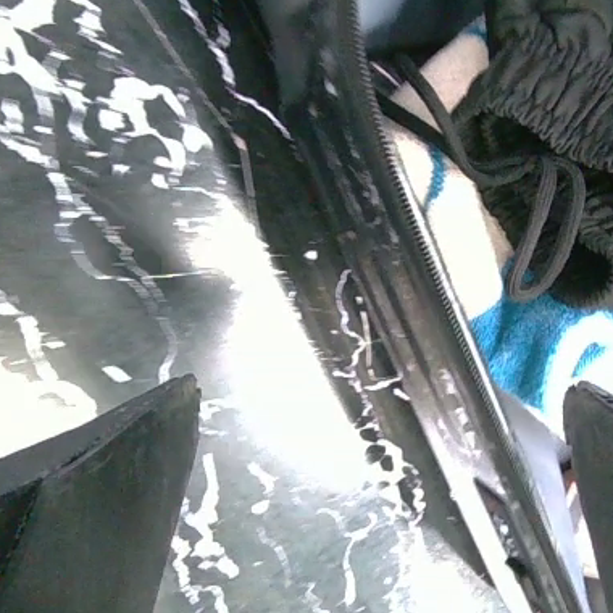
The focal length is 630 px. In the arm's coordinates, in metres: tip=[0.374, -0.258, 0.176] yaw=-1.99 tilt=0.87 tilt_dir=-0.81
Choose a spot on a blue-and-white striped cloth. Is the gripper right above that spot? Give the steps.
Blue-and-white striped cloth: at (597, 355)
Spot straight below the gripper: (240, 326)
Offset right in the picture ≈ 0.108 m
Offset up in the picture ≈ -0.002 m
Picture right, in the arm's axes = (cos(yaw), sin(yaw)) = (cos(-1.99), sin(-1.99)) = (-0.407, -0.913)
Picture up, in the arm's axes = (-sin(yaw), cos(yaw)) = (0.913, -0.407)
Move = offset right · picture right + offset up · picture up = 0.108 · (-0.407, -0.913) + (-0.002) · (0.913, -0.407) = (-0.046, -0.098) m
New position = tip + move = (0.374, -0.258) + (-0.046, -0.098) = (0.328, -0.356) m
Distance to move = √((-0.046)² + (-0.098)²) = 0.108 m
Lined up (within 0.02 m)? 0.108 ≥ 0.02, so no
